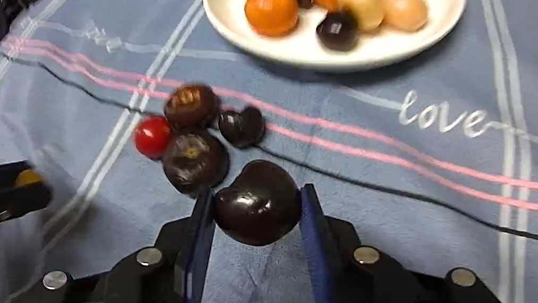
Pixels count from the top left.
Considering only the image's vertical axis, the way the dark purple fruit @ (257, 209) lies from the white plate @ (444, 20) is down.
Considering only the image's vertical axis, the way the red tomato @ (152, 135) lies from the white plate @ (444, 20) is down.
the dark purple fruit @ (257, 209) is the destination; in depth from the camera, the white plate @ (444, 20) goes closer
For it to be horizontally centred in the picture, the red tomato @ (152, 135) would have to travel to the right.
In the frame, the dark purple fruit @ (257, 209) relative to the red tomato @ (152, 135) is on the right.
